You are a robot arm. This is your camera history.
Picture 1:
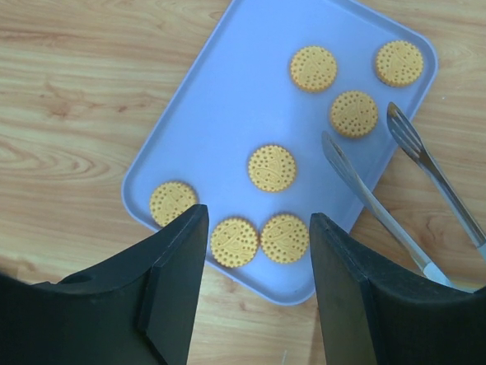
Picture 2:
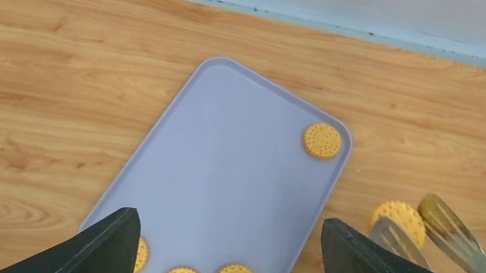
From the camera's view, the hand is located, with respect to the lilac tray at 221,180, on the right.
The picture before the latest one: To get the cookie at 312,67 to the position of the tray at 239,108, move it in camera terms 7.6 cm left, 4.2 cm down and 0.4 cm forward.
